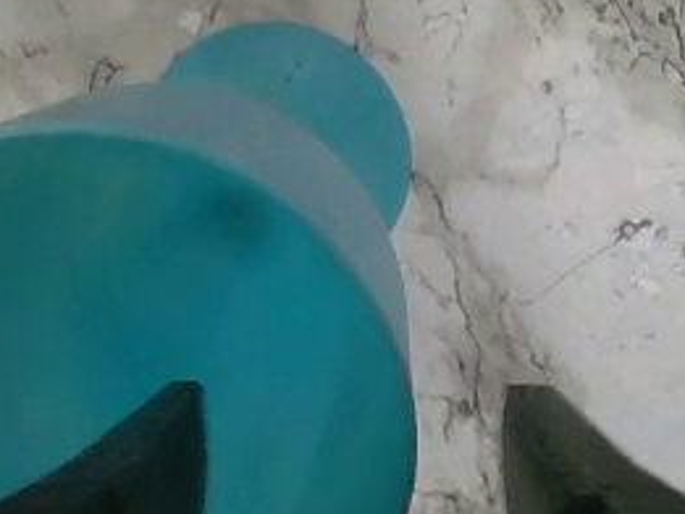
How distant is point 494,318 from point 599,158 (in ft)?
0.178

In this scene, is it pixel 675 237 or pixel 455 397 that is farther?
pixel 455 397

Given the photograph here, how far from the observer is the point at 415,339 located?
0.299 m

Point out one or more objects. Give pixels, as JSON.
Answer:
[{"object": "upright teal glass", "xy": [82, 399]}]

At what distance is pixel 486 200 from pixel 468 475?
0.086 m

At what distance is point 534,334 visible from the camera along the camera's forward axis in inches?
11.62

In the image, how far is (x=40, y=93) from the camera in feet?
0.939

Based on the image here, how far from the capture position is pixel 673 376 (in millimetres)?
295

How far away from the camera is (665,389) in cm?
29.7

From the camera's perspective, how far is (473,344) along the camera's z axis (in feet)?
0.976

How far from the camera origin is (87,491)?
100 millimetres

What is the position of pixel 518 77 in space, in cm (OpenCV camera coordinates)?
(4.7, -4.8, 27.3)

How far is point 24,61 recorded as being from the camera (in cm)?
28.4

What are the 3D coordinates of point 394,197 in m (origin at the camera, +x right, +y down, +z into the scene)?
(0.015, -0.016, 0.281)

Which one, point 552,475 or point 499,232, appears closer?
point 552,475

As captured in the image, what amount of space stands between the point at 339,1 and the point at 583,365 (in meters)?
0.124
